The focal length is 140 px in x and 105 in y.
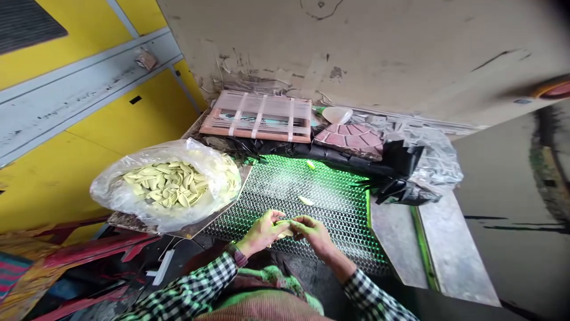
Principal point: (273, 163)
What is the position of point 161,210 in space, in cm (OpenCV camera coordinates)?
(-28.3, 15.7, 35.4)

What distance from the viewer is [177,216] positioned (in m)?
0.353

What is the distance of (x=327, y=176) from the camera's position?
0.544 meters

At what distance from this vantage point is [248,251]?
29.1 centimetres

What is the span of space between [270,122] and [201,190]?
0.333m

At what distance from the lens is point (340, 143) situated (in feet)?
1.255

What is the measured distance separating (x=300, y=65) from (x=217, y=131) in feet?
1.092

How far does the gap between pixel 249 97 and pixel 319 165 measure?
40.8 cm

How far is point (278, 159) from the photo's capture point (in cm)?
56.2

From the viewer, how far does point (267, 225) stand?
344 millimetres

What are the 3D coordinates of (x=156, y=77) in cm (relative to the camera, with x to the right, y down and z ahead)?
(-74.8, -72.8, 89.7)

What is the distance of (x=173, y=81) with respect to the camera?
97.5 cm

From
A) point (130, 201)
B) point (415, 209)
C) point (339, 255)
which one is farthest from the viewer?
point (415, 209)

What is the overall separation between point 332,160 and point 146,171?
547mm

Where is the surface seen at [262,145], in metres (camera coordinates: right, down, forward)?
(-0.030, -0.066, 0.396)

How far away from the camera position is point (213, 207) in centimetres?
36.5

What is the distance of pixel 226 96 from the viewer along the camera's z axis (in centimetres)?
44.6

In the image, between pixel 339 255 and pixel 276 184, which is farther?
pixel 276 184

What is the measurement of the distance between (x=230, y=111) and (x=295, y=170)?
0.348 m

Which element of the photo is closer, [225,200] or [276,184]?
[225,200]

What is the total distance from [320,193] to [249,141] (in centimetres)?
34.3

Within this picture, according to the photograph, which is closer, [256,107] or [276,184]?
[256,107]

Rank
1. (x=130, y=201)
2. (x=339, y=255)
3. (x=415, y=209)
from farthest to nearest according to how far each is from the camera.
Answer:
(x=415, y=209) > (x=130, y=201) > (x=339, y=255)
